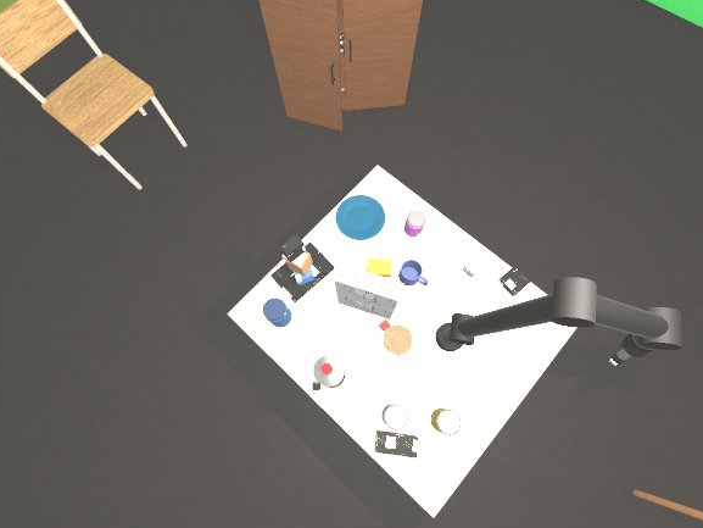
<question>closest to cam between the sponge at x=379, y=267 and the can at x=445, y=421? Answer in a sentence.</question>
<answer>It's the can.</answer>
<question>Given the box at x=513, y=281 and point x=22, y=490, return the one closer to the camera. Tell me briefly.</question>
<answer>The box at x=513, y=281, I think.</answer>
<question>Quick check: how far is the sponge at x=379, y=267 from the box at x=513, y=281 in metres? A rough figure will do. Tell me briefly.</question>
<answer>Roughly 0.5 meters in a straight line.</answer>
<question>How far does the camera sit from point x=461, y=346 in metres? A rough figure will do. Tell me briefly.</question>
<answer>Maybe 1.3 meters.</answer>
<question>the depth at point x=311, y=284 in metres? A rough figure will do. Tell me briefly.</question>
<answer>About 1.4 meters.</answer>
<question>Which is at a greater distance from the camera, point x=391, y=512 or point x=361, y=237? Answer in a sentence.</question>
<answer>I'd go with point x=391, y=512.</answer>
